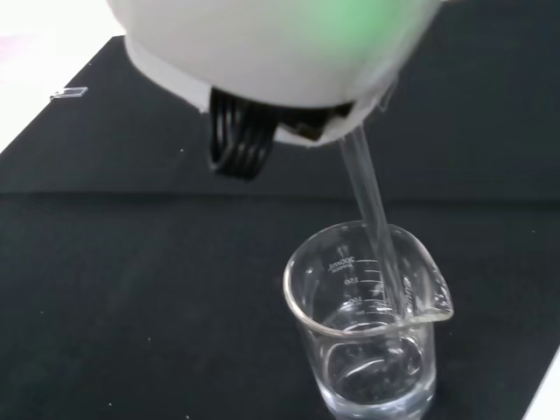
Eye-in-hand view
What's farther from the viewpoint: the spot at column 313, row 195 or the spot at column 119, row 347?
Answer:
the spot at column 313, row 195
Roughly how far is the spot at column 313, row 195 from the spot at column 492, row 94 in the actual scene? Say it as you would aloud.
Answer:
eight inches
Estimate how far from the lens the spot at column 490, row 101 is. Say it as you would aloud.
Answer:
nineteen inches
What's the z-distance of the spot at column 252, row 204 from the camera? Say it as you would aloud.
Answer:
seventeen inches
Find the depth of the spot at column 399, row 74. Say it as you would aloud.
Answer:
twenty-one inches
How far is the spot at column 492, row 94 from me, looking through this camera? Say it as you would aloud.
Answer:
nineteen inches
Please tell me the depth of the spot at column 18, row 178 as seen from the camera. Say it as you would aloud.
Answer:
twenty-one inches
